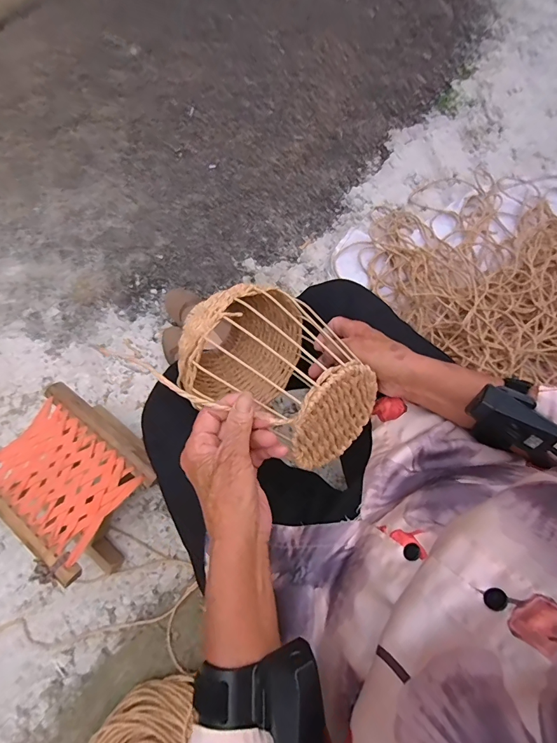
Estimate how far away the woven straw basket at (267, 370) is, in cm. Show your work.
Endpoints: (186, 320), (365, 426)
Physical size ≈ 24.4 cm
Size in the image = √((365 − 186)² + (426 − 320)²) = 208 px
Focal length ≈ 380 px
Distance from the camera = focal length × physical size ÷ size in the image = 380 × 24.4 ÷ 208 = 44.6 cm
